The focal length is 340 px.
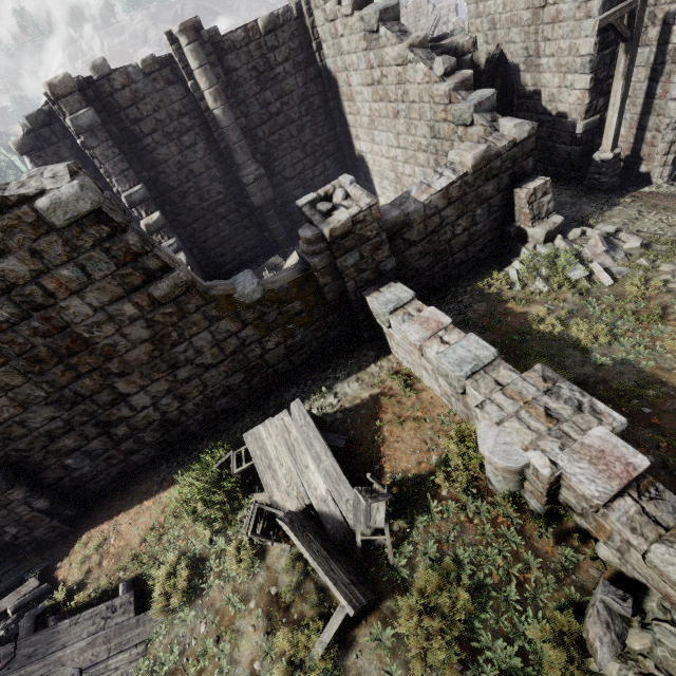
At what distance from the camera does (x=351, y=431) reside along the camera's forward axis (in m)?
7.22

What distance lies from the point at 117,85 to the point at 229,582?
49.3ft

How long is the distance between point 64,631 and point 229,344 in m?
5.51

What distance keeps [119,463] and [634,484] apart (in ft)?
31.9

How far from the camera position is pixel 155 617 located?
18.9 ft

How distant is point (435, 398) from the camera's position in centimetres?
712

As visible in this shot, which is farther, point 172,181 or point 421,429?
point 172,181

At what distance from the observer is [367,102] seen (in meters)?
12.3

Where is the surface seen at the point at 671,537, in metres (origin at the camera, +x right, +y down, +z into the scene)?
(3.40, 2.03, 3.45)

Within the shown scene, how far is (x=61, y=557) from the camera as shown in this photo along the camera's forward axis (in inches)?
294

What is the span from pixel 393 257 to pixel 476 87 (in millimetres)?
11513

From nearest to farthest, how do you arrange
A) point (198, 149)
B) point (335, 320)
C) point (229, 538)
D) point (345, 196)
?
point (229, 538), point (345, 196), point (335, 320), point (198, 149)

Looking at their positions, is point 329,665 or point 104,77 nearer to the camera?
point 329,665

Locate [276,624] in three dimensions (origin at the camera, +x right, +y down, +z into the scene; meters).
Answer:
(-0.94, 4.36, 5.14)

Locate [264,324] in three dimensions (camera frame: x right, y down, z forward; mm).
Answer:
(-1695, -305, 7805)

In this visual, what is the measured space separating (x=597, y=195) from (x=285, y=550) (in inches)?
523

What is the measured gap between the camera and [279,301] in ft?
25.2

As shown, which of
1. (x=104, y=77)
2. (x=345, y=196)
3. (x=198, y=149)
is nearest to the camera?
(x=345, y=196)

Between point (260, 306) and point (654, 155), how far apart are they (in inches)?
499

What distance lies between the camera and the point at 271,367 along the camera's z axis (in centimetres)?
860

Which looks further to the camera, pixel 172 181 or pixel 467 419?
pixel 172 181

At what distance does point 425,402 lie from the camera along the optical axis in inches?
281

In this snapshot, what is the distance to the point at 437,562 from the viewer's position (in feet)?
16.4
